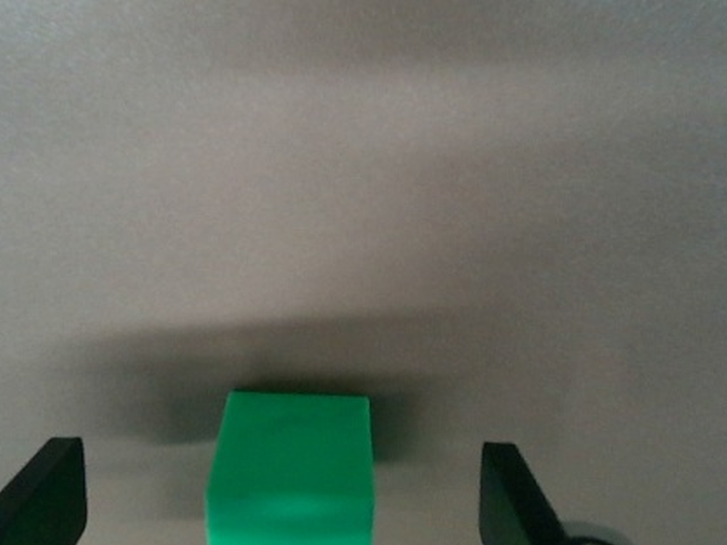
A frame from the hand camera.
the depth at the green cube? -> 13.4 cm
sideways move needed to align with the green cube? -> right: 0.4 cm
